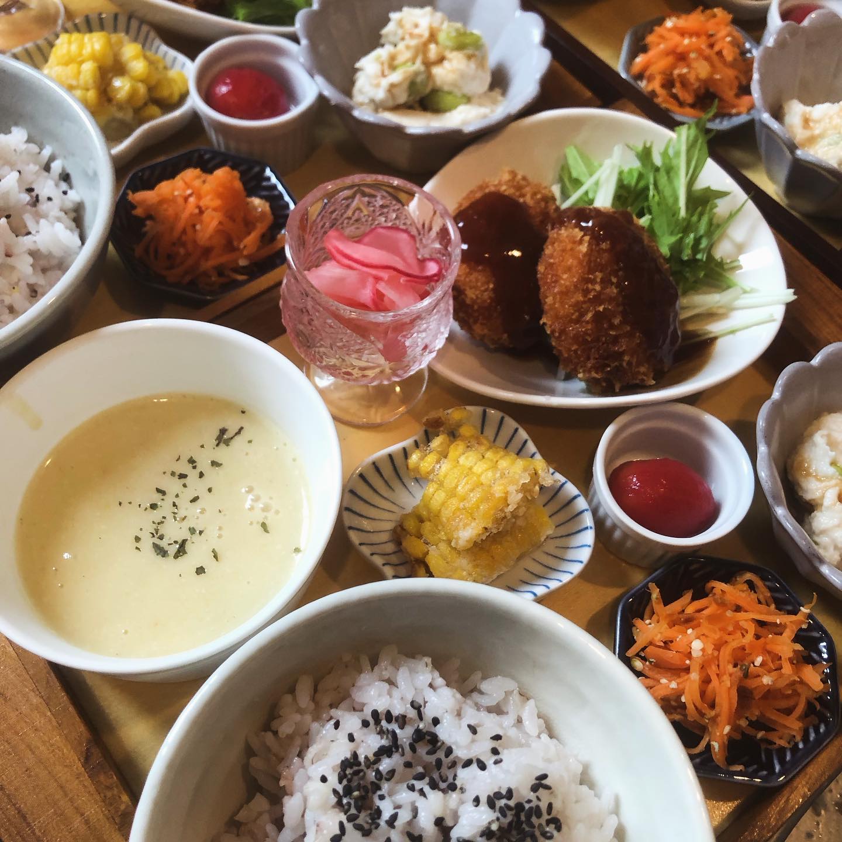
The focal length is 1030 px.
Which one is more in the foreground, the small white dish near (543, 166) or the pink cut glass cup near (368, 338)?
pink cut glass cup
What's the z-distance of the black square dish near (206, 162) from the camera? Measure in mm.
451
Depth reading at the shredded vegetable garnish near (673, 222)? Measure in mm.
449
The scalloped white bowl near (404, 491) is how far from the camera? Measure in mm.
394
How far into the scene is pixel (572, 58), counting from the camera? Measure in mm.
505
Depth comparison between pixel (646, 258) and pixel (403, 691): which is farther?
pixel (646, 258)
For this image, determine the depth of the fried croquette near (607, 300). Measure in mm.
411
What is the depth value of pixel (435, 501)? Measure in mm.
373
